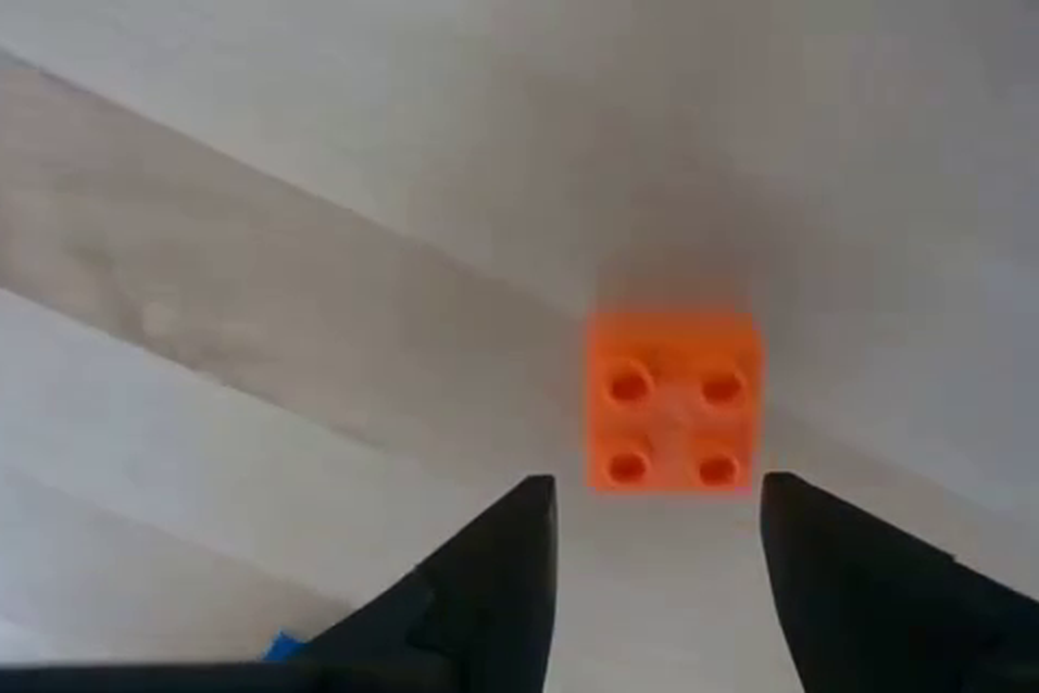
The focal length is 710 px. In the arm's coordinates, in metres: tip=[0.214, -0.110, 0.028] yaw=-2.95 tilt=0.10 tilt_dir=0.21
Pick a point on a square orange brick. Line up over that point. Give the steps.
Square orange brick: pixel (670, 407)
Going straight down, the gripper lands at: (660, 441)
Offset right in the image ≈ 0.001 m
Offset up in the image ≈ 0.007 m
Image right, in the arm's axes = (cos(yaw), sin(yaw)) = (cos(-2.95), sin(-2.95)) = (-0.982, -0.190)
Image up, in the arm's axes = (-sin(yaw), cos(yaw)) = (0.190, -0.982)
Move = offset right × image right + offset up × image up = 0.001 × (-0.982, -0.190) + 0.007 × (0.190, -0.982) = (0.000, -0.007) m
Target = tip + move = (0.214, -0.110) + (0.000, -0.007) = (0.214, -0.117) m
Length of the move = √(0.000² + (-0.007)²) = 0.007 m
Lined up before the move (within 0.02 m)? 0.007 < 0.02, so yes
